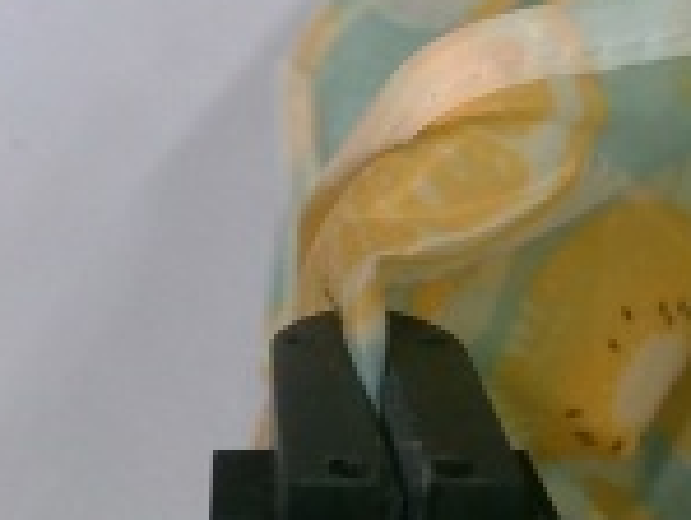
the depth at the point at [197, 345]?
about 25.9 centimetres
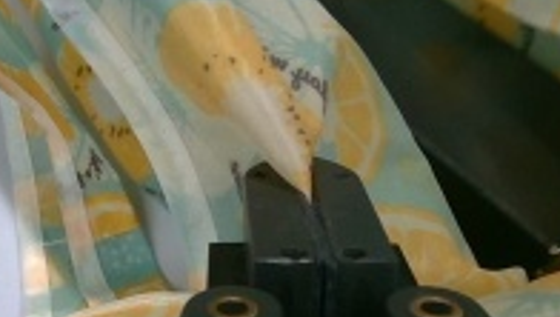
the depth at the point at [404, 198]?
about 15.4 centimetres
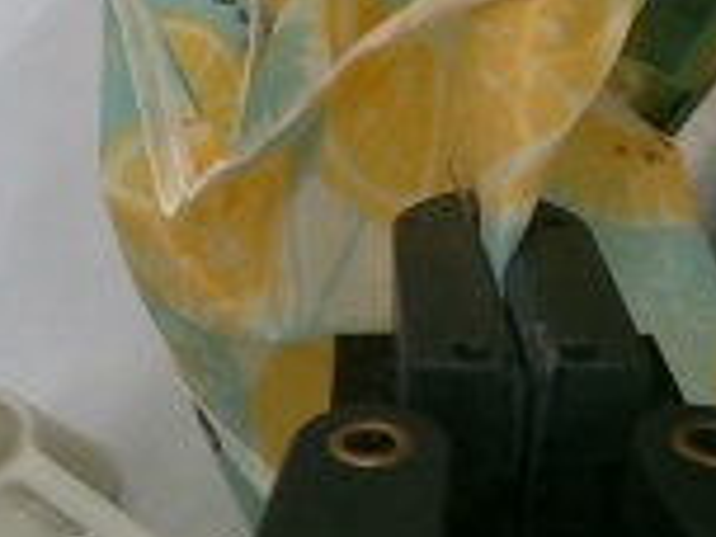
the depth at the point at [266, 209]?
about 14.3 centimetres
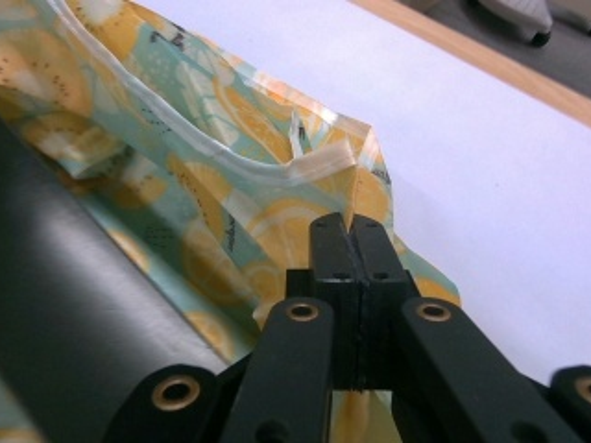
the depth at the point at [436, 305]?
about 7.2 centimetres
